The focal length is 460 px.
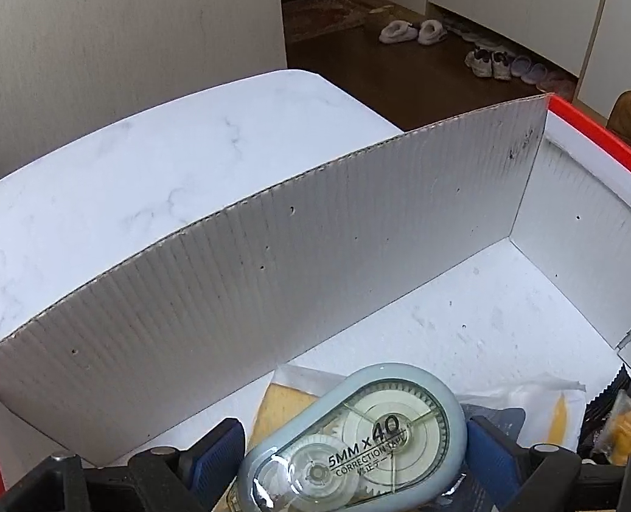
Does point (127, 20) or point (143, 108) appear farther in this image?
point (143, 108)

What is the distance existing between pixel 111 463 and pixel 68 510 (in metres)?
0.154

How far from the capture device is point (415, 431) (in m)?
0.135

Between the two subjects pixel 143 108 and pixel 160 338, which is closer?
pixel 160 338

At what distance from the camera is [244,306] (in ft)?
0.606

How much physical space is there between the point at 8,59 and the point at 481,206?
3.473 ft

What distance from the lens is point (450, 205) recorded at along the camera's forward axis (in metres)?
0.218

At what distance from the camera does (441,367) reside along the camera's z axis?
0.729ft

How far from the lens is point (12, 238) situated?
0.321 meters

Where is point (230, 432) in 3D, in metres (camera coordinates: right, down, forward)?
(-0.027, 0.053, 0.129)

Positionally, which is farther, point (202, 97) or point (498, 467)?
point (202, 97)

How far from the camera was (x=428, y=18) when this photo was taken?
7.342 ft

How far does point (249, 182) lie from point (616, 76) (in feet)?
5.757

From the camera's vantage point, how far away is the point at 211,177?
33.7 centimetres

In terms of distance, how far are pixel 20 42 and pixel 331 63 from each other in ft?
5.008

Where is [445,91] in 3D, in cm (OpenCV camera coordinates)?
(54.4, -73.0, 184.1)

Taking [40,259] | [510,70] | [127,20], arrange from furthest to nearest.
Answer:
[510,70]
[127,20]
[40,259]

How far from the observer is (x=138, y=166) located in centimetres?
35.7

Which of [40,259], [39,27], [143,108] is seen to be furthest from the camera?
[143,108]

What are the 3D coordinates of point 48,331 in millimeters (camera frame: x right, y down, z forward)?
(-90, 22, 134)

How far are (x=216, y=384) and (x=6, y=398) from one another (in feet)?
0.333

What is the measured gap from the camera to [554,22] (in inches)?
61.18

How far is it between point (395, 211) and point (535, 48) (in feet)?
6.612
